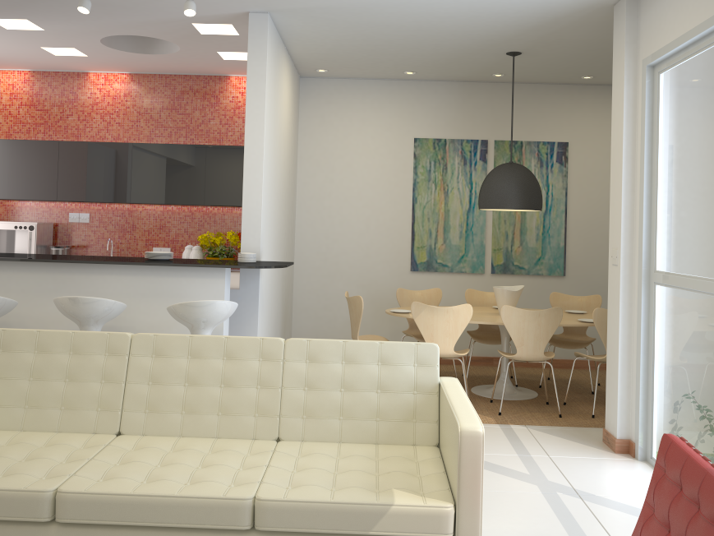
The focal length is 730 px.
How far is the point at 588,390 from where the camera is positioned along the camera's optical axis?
7159mm

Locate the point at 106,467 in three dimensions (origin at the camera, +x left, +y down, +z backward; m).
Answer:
(1.07, 0.85, -3.20)

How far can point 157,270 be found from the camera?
5151mm

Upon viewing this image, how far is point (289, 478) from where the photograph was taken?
314 cm

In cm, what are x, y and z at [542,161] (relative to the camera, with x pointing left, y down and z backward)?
(-209, -120, -810)

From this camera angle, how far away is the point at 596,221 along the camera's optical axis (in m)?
8.14

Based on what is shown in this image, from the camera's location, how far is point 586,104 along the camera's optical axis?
8.07 metres

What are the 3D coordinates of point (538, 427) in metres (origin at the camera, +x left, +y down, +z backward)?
(-1.40, 1.22, -5.72)

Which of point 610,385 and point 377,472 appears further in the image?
point 610,385

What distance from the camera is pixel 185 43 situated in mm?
6777

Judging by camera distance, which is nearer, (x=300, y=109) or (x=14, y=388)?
(x=14, y=388)

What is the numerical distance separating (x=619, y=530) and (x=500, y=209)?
334cm

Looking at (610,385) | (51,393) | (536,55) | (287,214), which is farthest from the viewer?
(287,214)

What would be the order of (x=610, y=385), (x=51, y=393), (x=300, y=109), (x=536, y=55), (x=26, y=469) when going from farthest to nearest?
(x=300, y=109), (x=536, y=55), (x=610, y=385), (x=51, y=393), (x=26, y=469)

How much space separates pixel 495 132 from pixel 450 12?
9.04 feet

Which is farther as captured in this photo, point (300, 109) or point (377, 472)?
point (300, 109)

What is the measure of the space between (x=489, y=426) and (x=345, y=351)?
2.41m

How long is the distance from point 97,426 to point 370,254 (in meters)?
4.88

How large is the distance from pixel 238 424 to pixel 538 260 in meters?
5.29

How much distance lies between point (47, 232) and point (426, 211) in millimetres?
4237

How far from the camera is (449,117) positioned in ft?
26.6

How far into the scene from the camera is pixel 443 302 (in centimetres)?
823

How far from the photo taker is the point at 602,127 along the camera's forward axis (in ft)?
26.5
